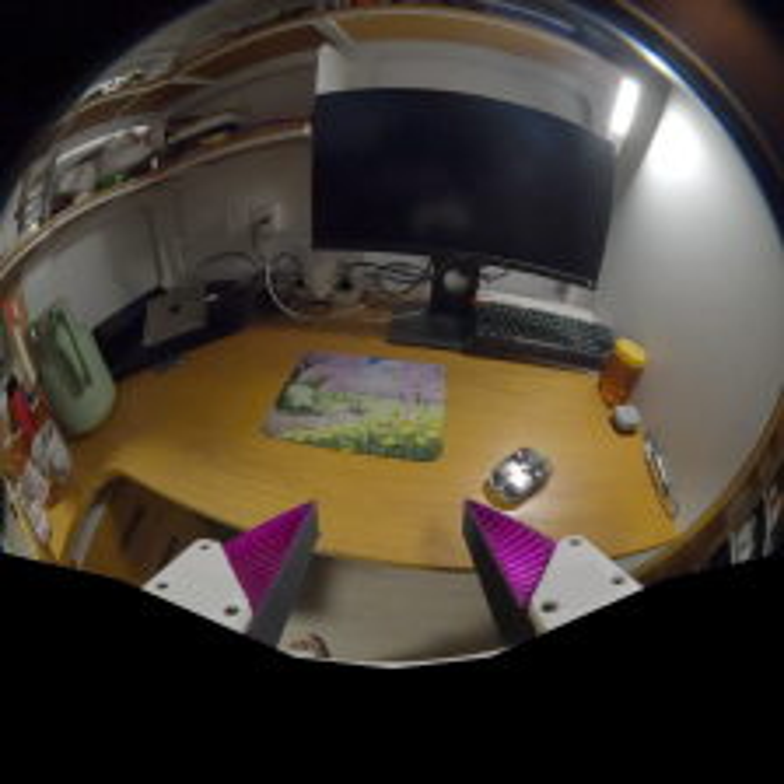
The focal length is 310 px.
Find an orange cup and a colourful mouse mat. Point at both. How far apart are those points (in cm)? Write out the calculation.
Orange cup: at (624, 365), depth ≈ 44.9 cm
Colourful mouse mat: at (362, 404), depth ≈ 47.6 cm
Offset across the image ≈ 48.7 cm
Depth offset = 47.6 - 44.9 = 2.7 cm
Straight-line distance = √(offset across the image² + depth offset²) = √(48.7² + 2.7²) = 48.8 cm
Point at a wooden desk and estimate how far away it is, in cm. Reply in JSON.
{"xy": [211, 414], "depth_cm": 44.3}
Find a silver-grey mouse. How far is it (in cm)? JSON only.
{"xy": [519, 470], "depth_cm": 35.6}
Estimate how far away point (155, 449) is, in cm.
37.4
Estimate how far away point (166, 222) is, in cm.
66.6
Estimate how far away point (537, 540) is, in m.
0.103
